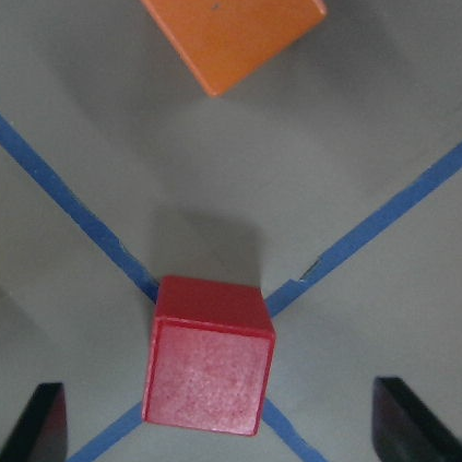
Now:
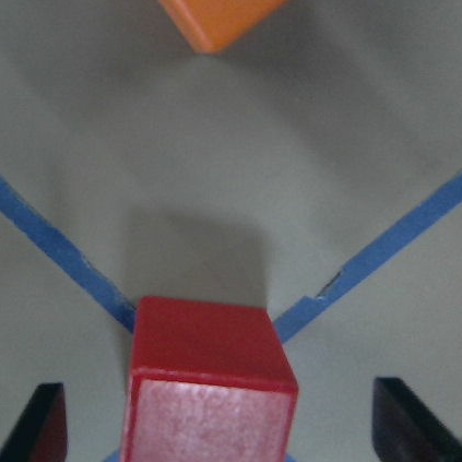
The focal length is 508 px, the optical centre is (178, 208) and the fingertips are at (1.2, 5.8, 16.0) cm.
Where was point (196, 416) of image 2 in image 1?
[200, 353]
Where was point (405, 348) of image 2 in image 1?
[372, 325]
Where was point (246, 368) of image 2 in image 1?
[237, 320]
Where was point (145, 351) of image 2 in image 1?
[165, 305]
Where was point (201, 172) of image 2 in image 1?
[210, 181]
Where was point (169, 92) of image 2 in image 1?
[187, 122]
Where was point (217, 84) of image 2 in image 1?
[223, 117]
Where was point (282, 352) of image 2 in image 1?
[266, 314]
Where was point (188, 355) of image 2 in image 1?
[196, 309]
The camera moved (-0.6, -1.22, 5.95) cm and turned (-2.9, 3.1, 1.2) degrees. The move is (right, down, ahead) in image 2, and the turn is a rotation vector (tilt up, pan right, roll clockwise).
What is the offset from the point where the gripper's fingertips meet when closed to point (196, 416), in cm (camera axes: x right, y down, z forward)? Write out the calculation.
Match in image 1: (200, 353)
Lens distortion: small
Corrected for the turn = (200, 353) rotated by (2.9, -3.1, -1.2) degrees = (175, 325)
Disparity in y = 325 − 416 = -91 px
Pixels from centre = 325 − 208 = 117 px
Depth = (focal length × move down − pixels from centre × move ahead) / disparity = (508 × (-1.22) − 117 × 5.95) / (-91) = (-619.76 − 696.15) / (-91) = -1315.91 / (-91) = 14.5 cm
Right of the camera = (x − centre x) × depth / focal length = (196 − 178) × 14.5 / 508 = 0.5 cm
Down from the camera = (y − centre y) × depth / focal length = (416 − 208) × 14.5 / 508 = 5.9 cm
Offset = (right, down, depth) − fingertips = (0.5, 5.9, 14.5) − (1.2, 5.8, 16.0) = (-0.7, 0.1, -1.5) cm
Would the fingertips close on that exact spot? yes
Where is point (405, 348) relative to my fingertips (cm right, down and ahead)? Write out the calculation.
Match in image 1: (372, 325)
Lens distortion: small
Corrected for the turn = (372, 325) rotated by (2.9, -3.1, -1.2) degrees = (341, 293)
Disparity in x = 341 − 405 = -64 px
Pixels from centre = 341 − 178 = 163 px
Depth = (focal length × move right − pixels from centre × move ahead) / disparity = (508 × (-0.6) − 163 × 5.95) / (-64) = (-304.8 − 969.85) / (-64) = -1274.65 / (-64) = 19.9 cm
Right of the camera = (x − centre x) × depth / focal length = (405 − 178) × 19.9 / 508 = 8.9 cm
Down from the camera = (y − centre y) × depth / focal length = (348 − 208) × 19.9 / 508 = 5.5 cm
Offset = (right, down, depth) − fingertips = (8.9, 5.5, 19.9) − (1.2, 5.8, 16.0) = (7.7, -0.3, 3.9) cm
Would the fingertips close on that exact spot? no
